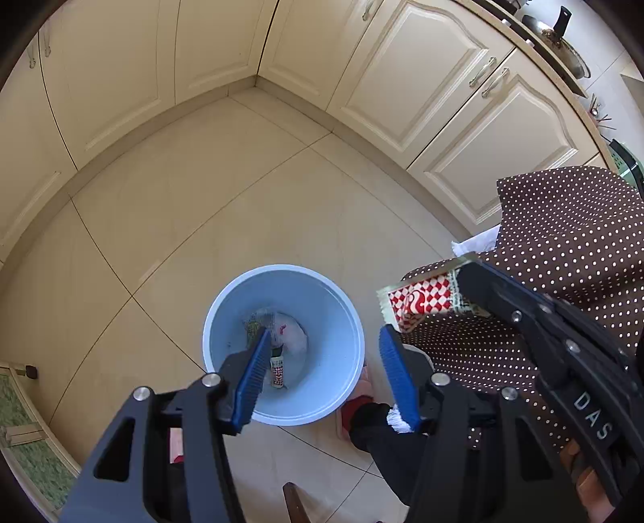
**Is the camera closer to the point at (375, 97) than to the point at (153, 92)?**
No

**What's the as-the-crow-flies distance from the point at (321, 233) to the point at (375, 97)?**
Just about 54.9 centimeters.

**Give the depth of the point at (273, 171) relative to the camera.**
About 77.8 centimeters from the camera.

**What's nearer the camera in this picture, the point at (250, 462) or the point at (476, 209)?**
It's the point at (250, 462).

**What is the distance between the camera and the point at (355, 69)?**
Around 67.0 centimeters.

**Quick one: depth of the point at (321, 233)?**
Approximately 75.2 centimeters.

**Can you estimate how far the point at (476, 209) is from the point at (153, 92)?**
Looks like 124.7 centimeters.

